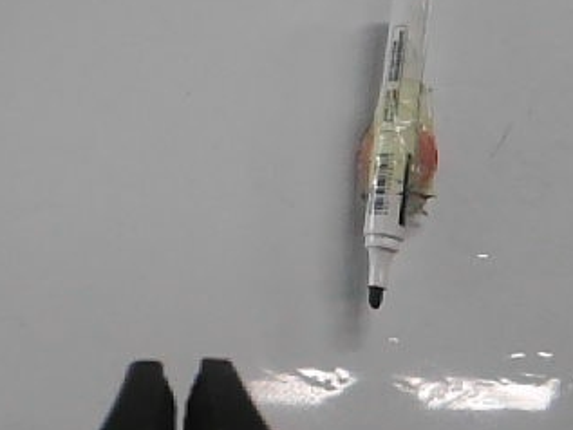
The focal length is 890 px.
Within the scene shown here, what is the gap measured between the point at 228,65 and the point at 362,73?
2.19 inches

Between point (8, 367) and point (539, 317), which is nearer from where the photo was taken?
point (8, 367)

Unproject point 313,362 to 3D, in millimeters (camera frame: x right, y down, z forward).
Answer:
(10, 56, 345)

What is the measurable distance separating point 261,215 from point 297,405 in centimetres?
7.4

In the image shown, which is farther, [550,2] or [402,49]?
[550,2]

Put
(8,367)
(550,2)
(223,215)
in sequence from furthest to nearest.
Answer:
(550,2) → (223,215) → (8,367)

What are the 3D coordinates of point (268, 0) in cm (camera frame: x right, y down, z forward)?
(-0.8, -9.1, 37.8)

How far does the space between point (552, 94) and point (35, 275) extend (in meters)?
0.222

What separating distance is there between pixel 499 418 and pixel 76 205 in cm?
17.9

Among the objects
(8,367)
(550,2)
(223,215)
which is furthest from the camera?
(550,2)

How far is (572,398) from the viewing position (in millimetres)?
353

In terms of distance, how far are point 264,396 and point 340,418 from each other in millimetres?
29

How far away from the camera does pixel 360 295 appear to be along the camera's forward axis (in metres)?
0.353

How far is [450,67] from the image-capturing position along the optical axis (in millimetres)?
379

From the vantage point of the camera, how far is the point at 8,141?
0.352 metres

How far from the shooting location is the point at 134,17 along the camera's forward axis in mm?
370

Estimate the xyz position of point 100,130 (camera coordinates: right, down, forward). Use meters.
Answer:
(-0.076, -0.034, 0.357)

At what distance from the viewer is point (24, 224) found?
0.345 m

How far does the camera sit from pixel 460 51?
1.249ft

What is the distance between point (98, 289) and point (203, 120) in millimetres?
81

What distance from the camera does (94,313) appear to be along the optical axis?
340 mm

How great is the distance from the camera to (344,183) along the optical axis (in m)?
0.362
